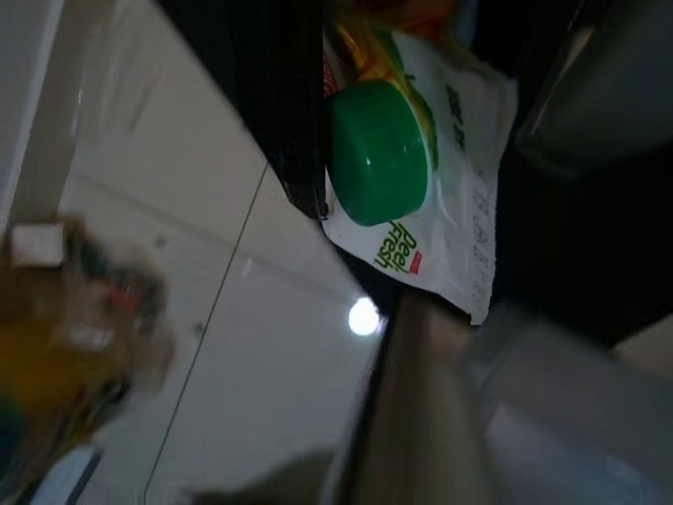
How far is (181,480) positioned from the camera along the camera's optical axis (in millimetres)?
846

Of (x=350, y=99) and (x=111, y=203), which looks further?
(x=111, y=203)

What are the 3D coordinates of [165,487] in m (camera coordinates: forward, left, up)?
(0.854, 0.347, -0.453)

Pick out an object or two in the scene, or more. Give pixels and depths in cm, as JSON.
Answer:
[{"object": "green-capped carton", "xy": [410, 158], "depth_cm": 7.5}]

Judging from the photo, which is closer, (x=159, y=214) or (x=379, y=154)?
(x=379, y=154)

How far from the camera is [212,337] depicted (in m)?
0.80

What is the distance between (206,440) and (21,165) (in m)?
0.60

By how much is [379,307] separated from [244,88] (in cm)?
67.1

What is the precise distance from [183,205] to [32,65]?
30.5cm

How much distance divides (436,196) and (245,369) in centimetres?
76.2

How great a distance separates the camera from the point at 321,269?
2.431 feet

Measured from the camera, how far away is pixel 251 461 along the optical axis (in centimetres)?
81.6

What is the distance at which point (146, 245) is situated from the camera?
799 millimetres

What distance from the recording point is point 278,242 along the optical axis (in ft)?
2.46

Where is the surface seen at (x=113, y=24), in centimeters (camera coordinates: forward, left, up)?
(71.9, 38.7, 42.0)

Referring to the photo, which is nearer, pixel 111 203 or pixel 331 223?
pixel 331 223

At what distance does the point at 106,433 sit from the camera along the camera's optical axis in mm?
860

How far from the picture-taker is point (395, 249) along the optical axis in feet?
0.37
